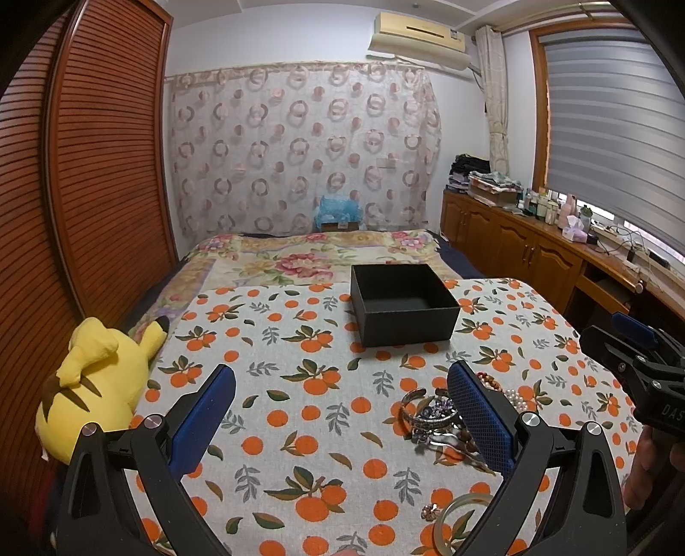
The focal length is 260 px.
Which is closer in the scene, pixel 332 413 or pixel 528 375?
pixel 332 413

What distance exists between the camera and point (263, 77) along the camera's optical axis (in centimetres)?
149.6

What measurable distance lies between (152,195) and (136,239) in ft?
0.822

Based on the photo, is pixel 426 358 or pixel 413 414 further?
pixel 426 358

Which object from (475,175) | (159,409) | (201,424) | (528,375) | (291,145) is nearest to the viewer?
(201,424)

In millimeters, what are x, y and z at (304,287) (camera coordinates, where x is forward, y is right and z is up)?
(452, -66, 7)

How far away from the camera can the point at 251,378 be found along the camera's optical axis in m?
0.281

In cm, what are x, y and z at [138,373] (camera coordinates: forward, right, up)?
(44.5, -46.5, -18.7)

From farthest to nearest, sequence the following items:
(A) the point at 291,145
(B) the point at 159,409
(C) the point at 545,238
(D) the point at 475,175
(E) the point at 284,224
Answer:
(E) the point at 284,224, (A) the point at 291,145, (D) the point at 475,175, (C) the point at 545,238, (B) the point at 159,409

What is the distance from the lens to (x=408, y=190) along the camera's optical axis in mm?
2106

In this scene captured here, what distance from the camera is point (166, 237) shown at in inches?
42.87

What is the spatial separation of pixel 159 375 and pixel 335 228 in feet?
6.126

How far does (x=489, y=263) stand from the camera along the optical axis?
1.695 metres

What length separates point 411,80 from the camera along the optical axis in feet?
5.361

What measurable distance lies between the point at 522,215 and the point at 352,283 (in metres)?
1.640

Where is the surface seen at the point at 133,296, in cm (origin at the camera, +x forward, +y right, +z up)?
(79.9, -82.6, -2.1)

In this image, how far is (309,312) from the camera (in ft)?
1.293

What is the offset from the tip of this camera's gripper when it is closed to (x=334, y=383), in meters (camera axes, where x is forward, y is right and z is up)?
(0.151, -0.009, -0.068)

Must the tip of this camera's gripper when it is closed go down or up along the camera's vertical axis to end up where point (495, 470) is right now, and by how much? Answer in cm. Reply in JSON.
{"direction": "down", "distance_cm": 2.1}

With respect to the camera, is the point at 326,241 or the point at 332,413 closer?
the point at 332,413

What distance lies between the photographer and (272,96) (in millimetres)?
1595

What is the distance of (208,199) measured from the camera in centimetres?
190.3

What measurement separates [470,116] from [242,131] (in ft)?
6.556

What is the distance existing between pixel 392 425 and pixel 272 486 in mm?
129

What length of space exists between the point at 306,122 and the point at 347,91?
43.0 centimetres

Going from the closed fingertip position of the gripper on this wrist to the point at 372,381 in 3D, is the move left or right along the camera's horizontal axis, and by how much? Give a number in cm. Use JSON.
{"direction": "right", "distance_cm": 3.4}

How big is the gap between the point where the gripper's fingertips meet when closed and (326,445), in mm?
138
